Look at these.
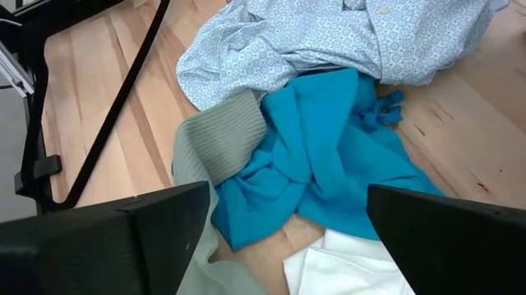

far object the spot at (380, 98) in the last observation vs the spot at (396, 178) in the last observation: the spot at (380, 98) in the last observation
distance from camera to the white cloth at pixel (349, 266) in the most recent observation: 23.2 centimeters
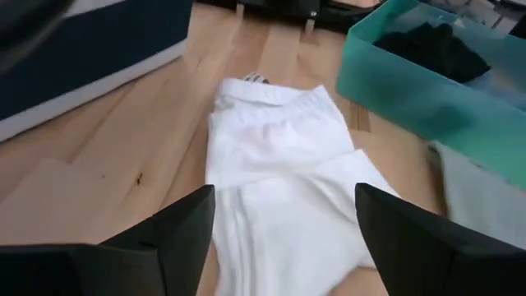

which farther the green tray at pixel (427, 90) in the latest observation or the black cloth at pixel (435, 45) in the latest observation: the black cloth
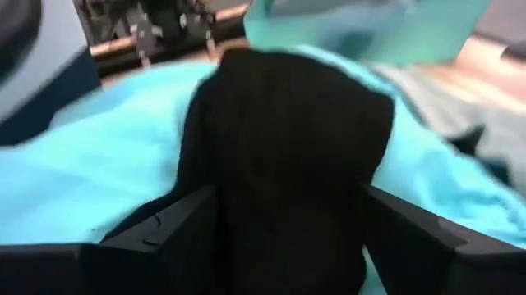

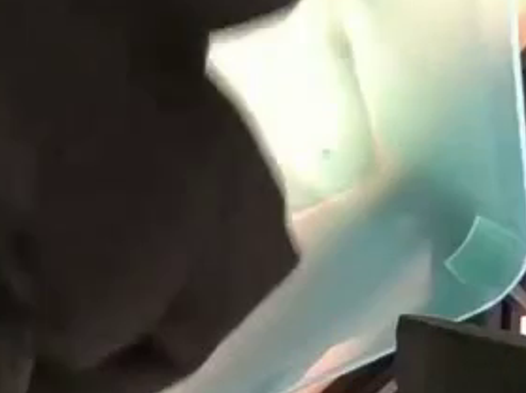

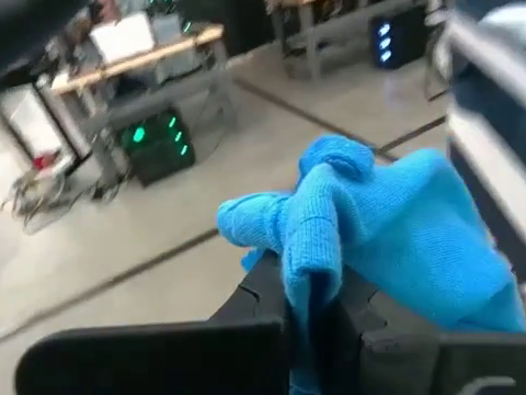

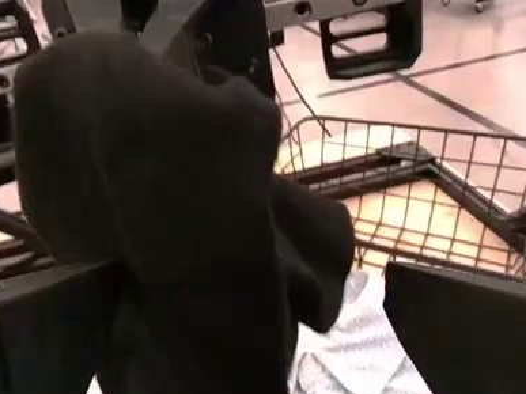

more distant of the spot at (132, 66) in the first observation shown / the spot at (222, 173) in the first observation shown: the spot at (132, 66) in the first observation shown
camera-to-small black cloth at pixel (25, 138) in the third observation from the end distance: 11.7 centimeters
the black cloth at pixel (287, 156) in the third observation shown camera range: 11.0 centimeters
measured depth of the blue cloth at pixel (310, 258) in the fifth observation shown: 7.6 centimeters
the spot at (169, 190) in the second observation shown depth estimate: 19.7 centimeters
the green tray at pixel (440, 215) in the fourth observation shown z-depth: 19.8 centimeters
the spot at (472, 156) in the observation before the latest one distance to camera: 40.6 centimeters
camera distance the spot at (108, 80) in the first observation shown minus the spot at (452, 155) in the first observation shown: 11.7 centimeters
